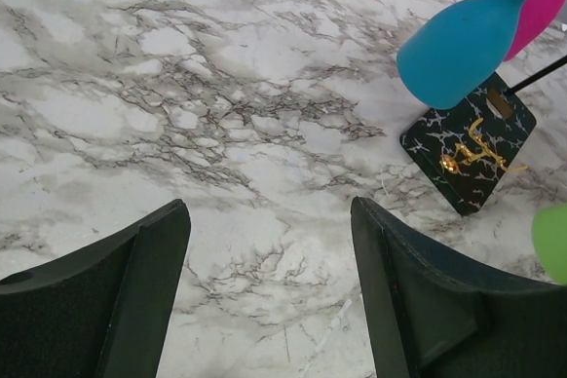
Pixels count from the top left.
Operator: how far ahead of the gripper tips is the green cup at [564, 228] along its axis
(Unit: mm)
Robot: around 83 millimeters
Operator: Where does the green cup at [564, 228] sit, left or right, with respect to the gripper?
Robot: right
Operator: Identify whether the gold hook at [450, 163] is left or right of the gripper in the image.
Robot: right
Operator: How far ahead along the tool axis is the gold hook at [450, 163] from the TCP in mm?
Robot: around 232 millimeters
